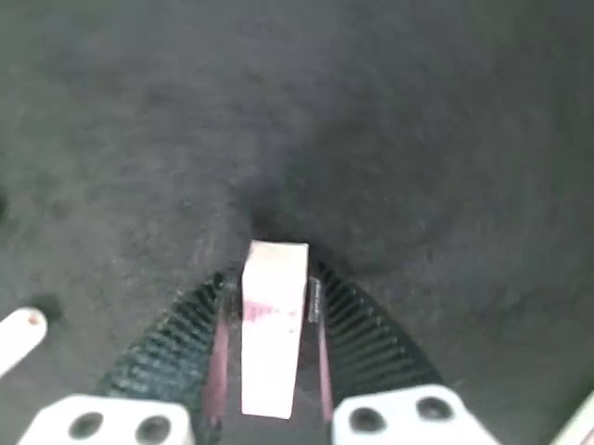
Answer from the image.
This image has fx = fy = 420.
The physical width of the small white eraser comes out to 1.7 cm.
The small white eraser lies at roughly 11.7 cm from the camera.
